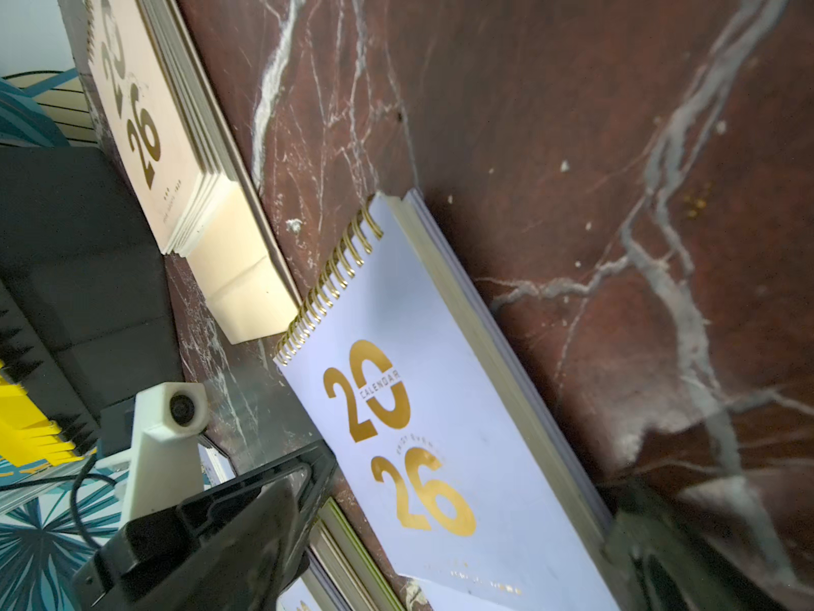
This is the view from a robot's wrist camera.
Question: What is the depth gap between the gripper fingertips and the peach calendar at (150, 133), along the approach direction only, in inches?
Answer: 5.9in

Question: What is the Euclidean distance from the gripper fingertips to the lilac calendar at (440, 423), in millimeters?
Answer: 24mm

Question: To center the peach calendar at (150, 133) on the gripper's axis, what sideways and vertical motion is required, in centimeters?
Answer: 17.7cm left and 8.0cm up

